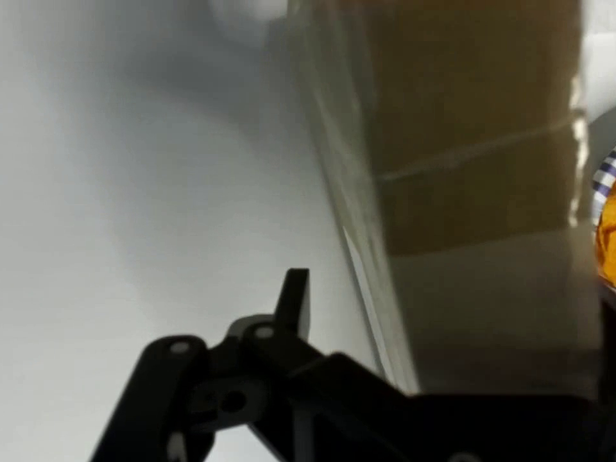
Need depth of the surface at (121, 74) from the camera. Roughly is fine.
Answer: Approx. 199 mm.
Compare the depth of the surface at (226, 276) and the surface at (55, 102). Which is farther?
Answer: The surface at (226, 276).
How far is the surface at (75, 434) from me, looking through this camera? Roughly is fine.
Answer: Approx. 237 mm.
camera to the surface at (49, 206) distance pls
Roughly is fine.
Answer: Approx. 207 mm.
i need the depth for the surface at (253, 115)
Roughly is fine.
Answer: Approx. 214 mm.
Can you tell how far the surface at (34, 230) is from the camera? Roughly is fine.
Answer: Approx. 208 mm.
